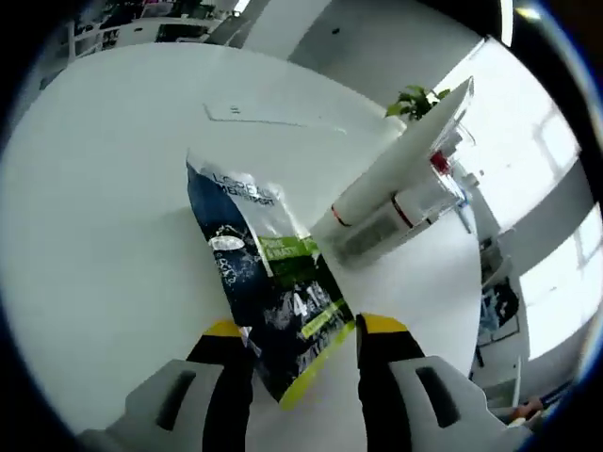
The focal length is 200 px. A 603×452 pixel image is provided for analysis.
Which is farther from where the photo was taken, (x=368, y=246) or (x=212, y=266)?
(x=368, y=246)

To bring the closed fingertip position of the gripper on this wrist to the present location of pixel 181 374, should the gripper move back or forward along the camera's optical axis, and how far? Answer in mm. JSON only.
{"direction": "back", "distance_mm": 78}

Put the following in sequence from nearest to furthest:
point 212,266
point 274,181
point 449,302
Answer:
point 212,266 < point 274,181 < point 449,302

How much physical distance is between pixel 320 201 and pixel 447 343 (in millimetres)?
298

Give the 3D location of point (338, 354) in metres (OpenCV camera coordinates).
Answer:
(0.028, 0.105, 0.138)

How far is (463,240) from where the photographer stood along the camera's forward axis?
53.9cm

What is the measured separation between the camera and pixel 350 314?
158 millimetres

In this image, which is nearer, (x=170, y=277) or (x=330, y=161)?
(x=170, y=277)

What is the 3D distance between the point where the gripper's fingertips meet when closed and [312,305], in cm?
2.1

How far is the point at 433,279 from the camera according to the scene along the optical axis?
281mm

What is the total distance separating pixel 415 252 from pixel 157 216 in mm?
337

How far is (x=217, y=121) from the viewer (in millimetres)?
213

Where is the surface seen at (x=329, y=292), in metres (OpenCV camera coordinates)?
(0.020, 0.054, 0.157)

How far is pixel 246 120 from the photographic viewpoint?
24.4cm

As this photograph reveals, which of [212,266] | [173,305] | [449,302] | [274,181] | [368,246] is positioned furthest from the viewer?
[449,302]

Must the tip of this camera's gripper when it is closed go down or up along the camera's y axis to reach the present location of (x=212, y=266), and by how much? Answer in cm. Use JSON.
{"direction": "up", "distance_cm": 2.2}

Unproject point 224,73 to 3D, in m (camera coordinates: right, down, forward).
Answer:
(-0.173, -0.328, 0.312)

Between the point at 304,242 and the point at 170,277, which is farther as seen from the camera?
the point at 304,242

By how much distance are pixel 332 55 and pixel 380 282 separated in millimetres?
3152

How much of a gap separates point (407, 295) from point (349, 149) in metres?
0.28

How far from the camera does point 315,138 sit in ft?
1.02

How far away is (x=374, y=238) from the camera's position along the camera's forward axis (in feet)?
0.50

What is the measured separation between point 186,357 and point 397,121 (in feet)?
4.83

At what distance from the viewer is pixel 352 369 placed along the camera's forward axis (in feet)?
0.44

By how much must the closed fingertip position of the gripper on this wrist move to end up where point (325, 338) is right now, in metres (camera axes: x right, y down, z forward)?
(0.018, 0.034, 0.009)

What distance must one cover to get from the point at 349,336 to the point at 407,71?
8.931 ft

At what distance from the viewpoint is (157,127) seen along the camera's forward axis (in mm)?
160
